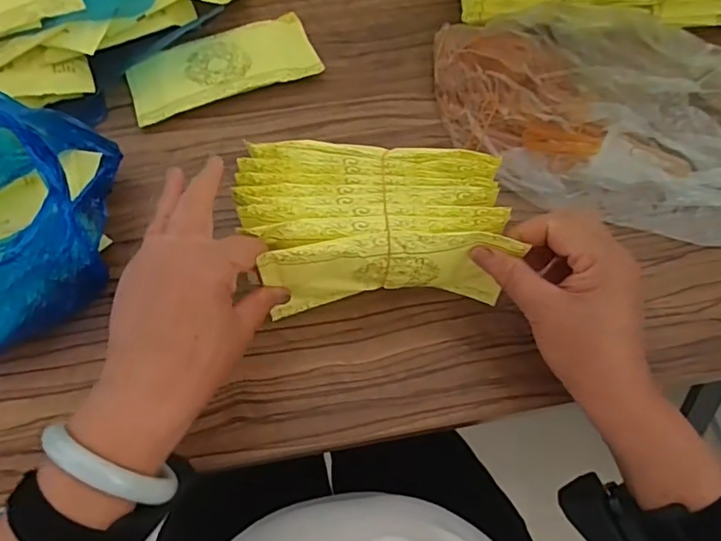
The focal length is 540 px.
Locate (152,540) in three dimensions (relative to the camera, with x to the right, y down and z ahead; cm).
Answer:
(-20.8, 27.0, 53.9)

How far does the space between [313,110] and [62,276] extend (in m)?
0.256

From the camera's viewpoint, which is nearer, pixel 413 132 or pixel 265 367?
pixel 265 367

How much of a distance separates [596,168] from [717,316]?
0.143m

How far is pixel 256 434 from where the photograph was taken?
14.52 inches

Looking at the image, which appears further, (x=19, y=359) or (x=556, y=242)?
(x=19, y=359)

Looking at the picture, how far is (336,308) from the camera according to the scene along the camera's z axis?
41.1 cm

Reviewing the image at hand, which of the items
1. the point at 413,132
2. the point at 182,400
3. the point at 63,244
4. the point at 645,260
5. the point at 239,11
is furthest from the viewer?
the point at 239,11

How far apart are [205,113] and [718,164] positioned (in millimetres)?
439

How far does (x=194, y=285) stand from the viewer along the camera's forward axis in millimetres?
294

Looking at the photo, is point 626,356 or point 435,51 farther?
point 435,51

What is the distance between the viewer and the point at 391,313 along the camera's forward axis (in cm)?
40.7

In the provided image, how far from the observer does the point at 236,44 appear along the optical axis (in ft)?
1.714

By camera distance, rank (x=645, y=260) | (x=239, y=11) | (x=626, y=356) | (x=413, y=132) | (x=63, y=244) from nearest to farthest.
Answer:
(x=626, y=356) < (x=63, y=244) < (x=645, y=260) < (x=413, y=132) < (x=239, y=11)

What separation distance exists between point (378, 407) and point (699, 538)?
7.78 inches

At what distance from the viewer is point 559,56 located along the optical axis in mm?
488

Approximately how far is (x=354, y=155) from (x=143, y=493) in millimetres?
238

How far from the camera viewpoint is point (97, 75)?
0.504m

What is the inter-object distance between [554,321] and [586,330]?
0.062ft

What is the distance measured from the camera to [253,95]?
0.497 meters

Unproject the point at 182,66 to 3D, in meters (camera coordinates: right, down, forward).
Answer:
(-0.167, -0.192, 0.506)

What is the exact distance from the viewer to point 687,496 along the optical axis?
29.4cm

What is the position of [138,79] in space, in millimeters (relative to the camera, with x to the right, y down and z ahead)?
(-209, -180, 507)
